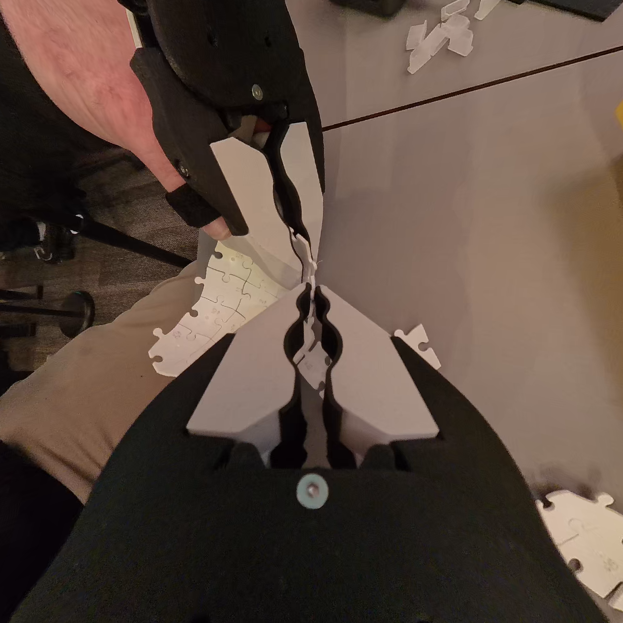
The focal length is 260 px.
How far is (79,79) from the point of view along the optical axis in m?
0.11

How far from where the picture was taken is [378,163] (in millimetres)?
184

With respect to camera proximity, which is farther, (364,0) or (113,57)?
(364,0)

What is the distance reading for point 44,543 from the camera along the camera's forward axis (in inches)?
8.56

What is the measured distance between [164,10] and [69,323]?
66.78 inches

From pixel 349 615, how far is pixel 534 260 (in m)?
0.18

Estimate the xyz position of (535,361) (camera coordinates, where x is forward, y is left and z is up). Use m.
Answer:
(0.141, -0.121, -0.027)

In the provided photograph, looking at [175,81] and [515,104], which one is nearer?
[175,81]

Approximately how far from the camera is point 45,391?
28.7cm

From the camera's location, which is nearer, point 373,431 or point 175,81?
point 373,431

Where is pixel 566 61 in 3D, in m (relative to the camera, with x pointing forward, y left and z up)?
(0.162, -0.158, 0.155)

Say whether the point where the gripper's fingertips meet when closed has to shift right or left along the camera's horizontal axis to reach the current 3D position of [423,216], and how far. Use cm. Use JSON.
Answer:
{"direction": "right", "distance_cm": 7.3}

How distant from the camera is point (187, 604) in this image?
0.04m

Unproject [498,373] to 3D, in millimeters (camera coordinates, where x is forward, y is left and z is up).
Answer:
(147, -105, -35)

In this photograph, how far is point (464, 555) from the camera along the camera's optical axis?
0.04 m

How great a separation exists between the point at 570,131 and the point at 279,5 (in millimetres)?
169

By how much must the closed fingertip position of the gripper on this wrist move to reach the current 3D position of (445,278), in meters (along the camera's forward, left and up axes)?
(0.009, -0.082, 0.005)

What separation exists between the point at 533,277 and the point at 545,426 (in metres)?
0.08

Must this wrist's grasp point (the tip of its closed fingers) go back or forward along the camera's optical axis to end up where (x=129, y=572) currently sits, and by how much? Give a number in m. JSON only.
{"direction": "back", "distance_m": 0.112}

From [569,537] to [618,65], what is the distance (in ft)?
0.82

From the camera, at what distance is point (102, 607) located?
0.04 meters

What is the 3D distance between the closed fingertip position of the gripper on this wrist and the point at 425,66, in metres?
0.19

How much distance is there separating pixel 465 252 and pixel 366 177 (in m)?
0.09

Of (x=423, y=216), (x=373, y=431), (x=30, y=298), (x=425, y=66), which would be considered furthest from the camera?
(x=30, y=298)

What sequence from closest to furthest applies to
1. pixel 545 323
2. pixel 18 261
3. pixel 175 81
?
pixel 175 81 < pixel 545 323 < pixel 18 261

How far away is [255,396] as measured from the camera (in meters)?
0.07

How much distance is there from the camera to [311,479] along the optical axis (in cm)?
5.2
